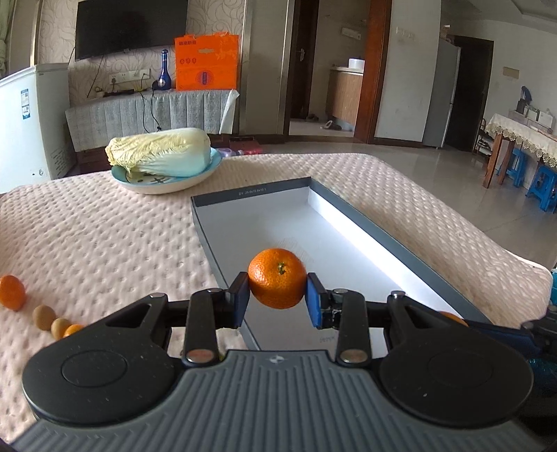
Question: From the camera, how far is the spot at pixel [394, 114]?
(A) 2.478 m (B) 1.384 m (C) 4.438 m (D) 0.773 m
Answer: A

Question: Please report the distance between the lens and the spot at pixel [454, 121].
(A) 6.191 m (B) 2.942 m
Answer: B

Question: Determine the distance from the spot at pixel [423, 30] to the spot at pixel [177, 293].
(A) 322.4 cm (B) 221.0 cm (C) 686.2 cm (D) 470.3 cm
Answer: A

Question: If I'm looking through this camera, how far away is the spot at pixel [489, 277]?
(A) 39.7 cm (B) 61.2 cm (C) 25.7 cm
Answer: C

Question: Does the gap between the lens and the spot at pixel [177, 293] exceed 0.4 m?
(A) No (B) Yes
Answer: A

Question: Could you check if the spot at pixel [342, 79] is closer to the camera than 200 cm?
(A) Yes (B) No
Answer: B

